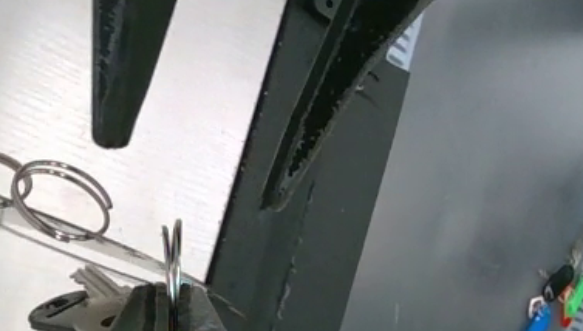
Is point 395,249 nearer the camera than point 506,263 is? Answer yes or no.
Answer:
yes
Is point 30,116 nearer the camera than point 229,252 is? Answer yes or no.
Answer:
yes
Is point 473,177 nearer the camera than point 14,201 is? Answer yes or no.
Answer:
no
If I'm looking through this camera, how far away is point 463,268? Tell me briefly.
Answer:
Close to 61.3cm.
